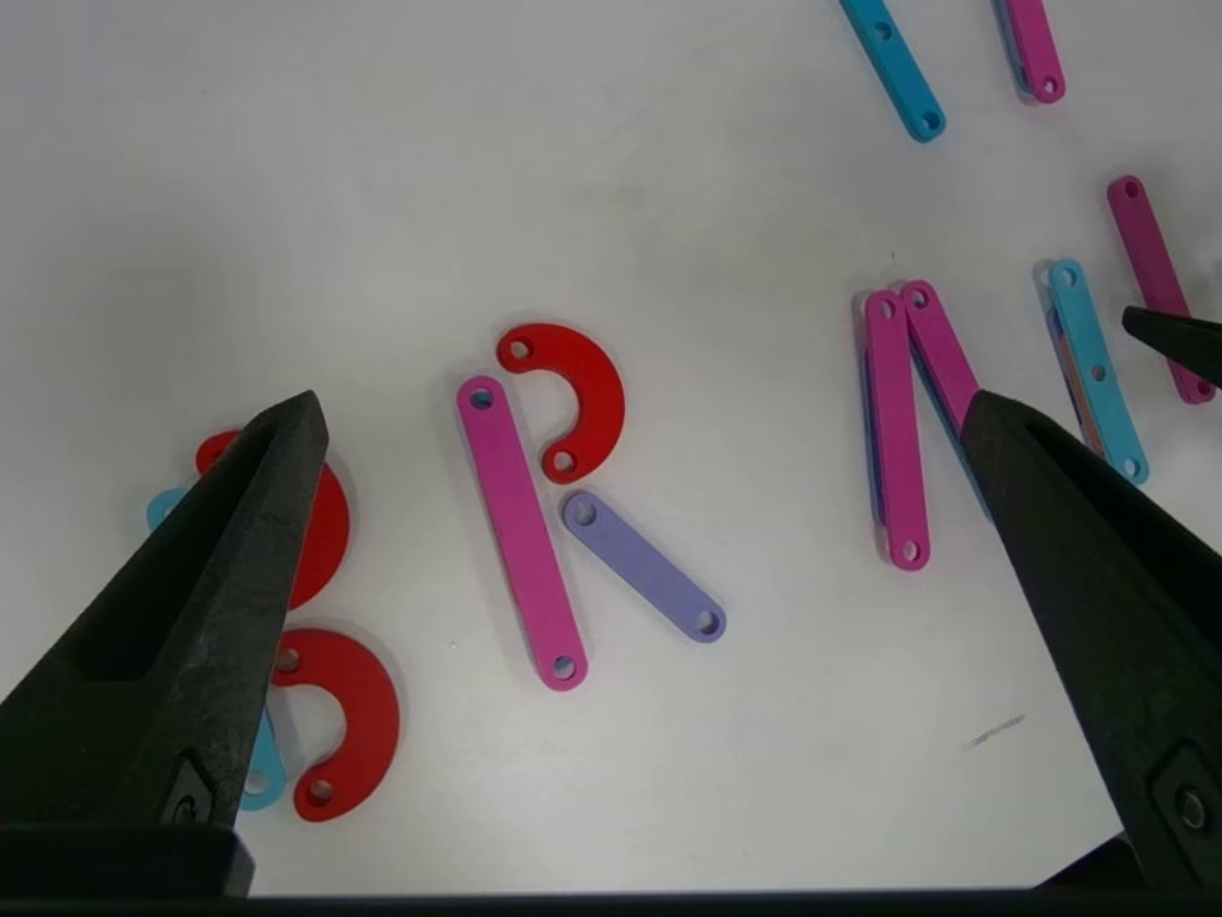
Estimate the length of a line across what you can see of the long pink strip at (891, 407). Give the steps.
True span ≈ 13.0 cm
Opposite edges: (880, 290), (907, 569)
Apparent span = √((907 − 880)² + (569 − 290)²) = 280 px
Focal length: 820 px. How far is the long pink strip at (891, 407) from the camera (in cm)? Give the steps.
Distance from the camera = focal length × true span / apparent span = 820 × 13.0 / 280 = 38.1 cm
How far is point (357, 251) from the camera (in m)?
0.34
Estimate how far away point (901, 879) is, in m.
0.36
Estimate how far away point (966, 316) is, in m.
0.41
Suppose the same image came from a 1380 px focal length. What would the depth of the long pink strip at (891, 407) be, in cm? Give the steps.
Distance from the camera = focal length × true span / apparent span = 1380 × 13.0 / 280 = 64.1 cm
